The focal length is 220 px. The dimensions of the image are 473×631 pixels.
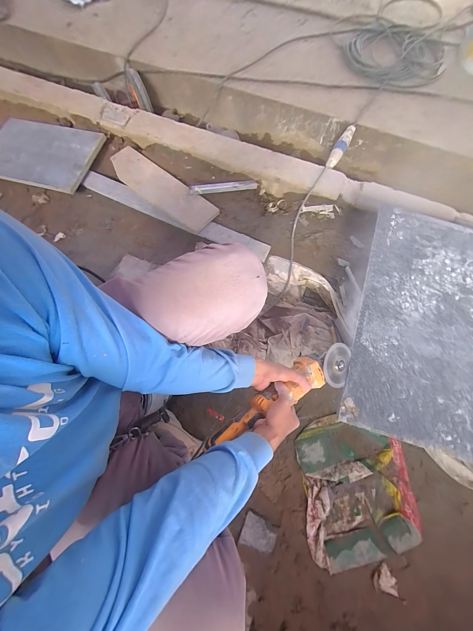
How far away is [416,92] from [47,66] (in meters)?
1.956

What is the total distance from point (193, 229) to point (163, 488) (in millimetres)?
769

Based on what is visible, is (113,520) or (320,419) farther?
(320,419)

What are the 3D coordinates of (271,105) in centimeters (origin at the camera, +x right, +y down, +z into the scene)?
(16.2, -97.1, 102.7)

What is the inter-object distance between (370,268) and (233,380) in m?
0.472

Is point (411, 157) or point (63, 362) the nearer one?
point (63, 362)

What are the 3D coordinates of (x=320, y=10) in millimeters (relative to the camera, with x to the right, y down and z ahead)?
(450, -1637, 1193)

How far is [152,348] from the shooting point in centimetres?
33.1

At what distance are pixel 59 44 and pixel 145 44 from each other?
488 mm

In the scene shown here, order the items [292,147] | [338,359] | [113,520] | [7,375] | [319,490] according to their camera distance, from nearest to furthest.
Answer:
[7,375]
[113,520]
[338,359]
[319,490]
[292,147]

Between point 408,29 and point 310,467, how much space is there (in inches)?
78.42

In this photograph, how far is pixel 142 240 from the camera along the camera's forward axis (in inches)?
33.57

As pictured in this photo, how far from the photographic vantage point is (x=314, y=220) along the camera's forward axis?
89.1 cm

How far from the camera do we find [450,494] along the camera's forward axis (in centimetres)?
69.9

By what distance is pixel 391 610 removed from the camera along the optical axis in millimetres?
625

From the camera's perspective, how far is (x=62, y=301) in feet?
0.657

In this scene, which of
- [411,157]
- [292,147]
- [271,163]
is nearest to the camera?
[271,163]

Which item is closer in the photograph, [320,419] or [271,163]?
[320,419]

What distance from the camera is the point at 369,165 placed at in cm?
109.4

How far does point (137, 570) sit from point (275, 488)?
23.32 inches

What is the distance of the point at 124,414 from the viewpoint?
38.9cm

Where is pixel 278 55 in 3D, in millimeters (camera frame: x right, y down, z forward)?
(202, -1242, 1064)

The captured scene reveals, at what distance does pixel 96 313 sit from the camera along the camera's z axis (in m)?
0.239
